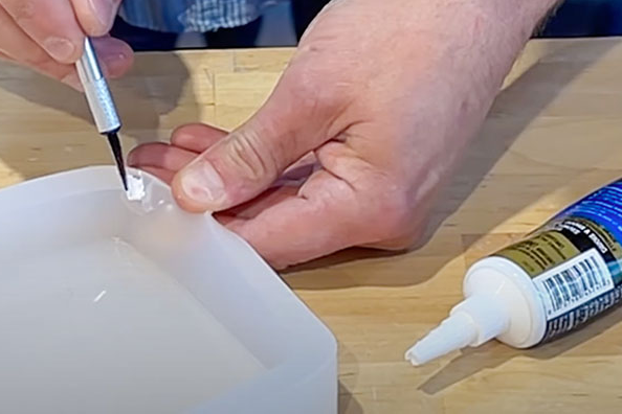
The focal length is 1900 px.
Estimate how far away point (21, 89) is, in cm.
77.2
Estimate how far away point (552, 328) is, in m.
0.639
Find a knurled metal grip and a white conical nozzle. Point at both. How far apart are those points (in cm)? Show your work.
Knurled metal grip: pixel (98, 99), depth ≈ 67.5 cm
White conical nozzle: pixel (462, 329), depth ≈ 63.7 cm
Gap in the image plane ≈ 14.6 cm
Depth gap = 67.5 - 63.7 = 3.8 cm
Distance = √(gap in the image plane² + depth gap²) = √(14.6² + 3.8²) = 15.1 cm
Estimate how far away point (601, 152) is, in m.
0.728
